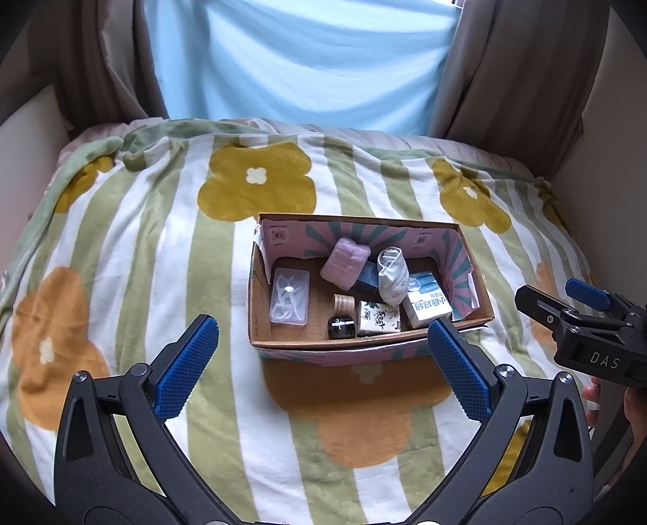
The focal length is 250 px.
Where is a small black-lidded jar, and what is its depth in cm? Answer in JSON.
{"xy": [340, 327], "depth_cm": 33.6}
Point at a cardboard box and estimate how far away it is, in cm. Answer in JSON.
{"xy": [286, 241], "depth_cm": 35.3}
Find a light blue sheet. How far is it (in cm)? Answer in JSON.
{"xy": [358, 64], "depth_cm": 70.8}
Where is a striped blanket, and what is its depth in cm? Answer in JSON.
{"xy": [138, 238], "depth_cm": 34.6}
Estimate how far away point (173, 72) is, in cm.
62.4
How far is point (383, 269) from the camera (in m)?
0.347
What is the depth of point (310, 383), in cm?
30.2
